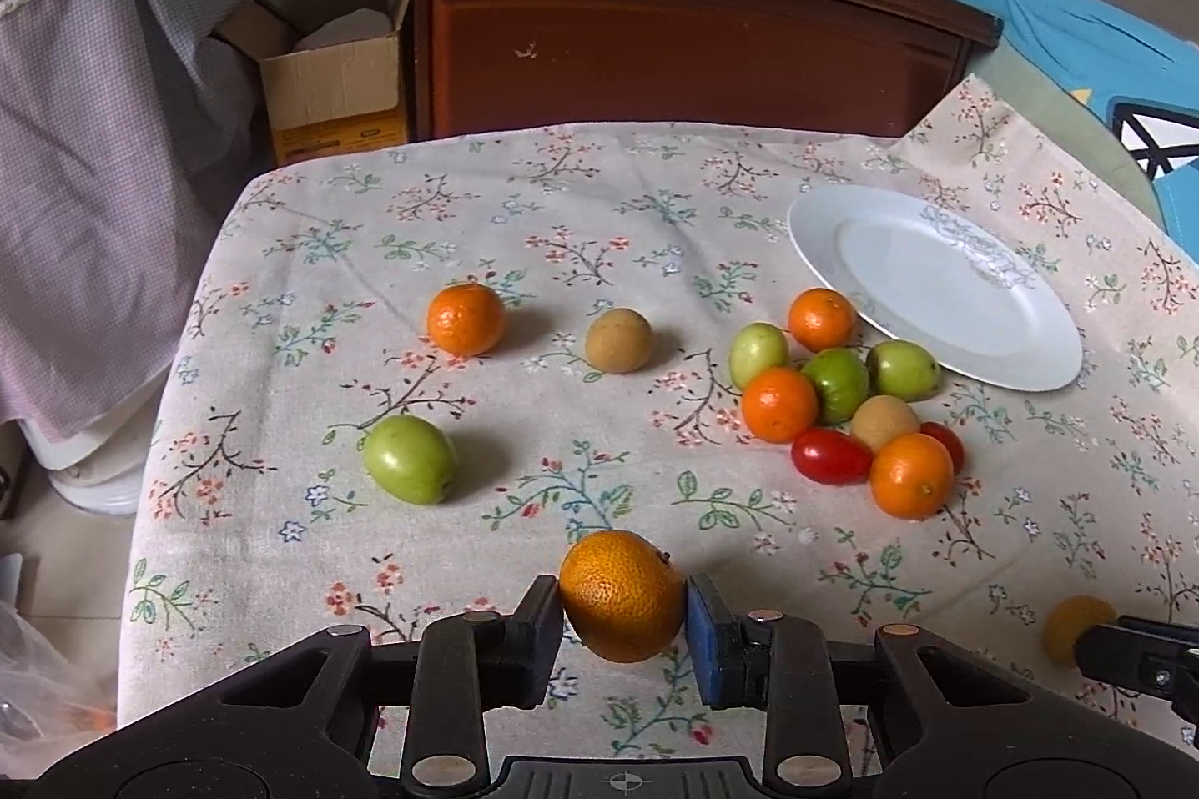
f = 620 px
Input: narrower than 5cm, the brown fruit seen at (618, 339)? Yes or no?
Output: Yes.
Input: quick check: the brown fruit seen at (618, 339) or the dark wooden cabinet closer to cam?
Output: The brown fruit.
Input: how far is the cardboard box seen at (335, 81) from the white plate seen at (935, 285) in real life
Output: 49.7cm.
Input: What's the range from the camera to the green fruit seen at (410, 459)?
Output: 19.3cm.
